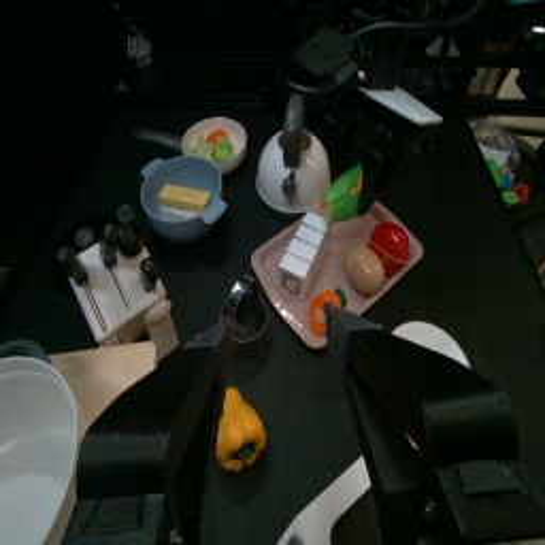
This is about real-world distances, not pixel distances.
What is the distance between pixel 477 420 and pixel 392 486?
0.039 meters

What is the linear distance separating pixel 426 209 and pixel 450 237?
0.172 feet

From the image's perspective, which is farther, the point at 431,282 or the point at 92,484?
the point at 431,282

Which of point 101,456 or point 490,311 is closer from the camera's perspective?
point 101,456

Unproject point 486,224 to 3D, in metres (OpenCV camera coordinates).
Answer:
(0.338, -0.059, 0.523)

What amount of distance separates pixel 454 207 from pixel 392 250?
18.3cm

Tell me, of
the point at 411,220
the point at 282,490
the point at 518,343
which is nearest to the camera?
the point at 282,490

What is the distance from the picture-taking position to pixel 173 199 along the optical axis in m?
0.503

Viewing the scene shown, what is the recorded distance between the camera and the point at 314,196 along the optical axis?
0.531 metres

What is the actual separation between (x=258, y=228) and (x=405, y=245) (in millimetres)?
215

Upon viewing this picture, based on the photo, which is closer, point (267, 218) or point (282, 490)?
point (282, 490)

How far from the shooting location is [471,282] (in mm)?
465

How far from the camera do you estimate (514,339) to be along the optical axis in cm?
41.7

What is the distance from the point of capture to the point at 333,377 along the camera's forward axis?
392 mm

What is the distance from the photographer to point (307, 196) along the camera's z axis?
52.6 centimetres

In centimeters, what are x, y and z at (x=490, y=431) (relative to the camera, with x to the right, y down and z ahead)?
(4.7, 2.5, 7.1)

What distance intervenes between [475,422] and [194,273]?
1.421ft

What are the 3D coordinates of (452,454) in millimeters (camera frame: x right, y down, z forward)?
(39, 29, 71)

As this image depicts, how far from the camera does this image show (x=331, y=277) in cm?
46.6

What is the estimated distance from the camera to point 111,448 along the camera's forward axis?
0.230 feet

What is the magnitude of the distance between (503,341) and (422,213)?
188 millimetres

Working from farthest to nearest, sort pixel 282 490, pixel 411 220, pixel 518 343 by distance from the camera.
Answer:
1. pixel 411 220
2. pixel 518 343
3. pixel 282 490

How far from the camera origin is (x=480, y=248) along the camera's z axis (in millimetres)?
497
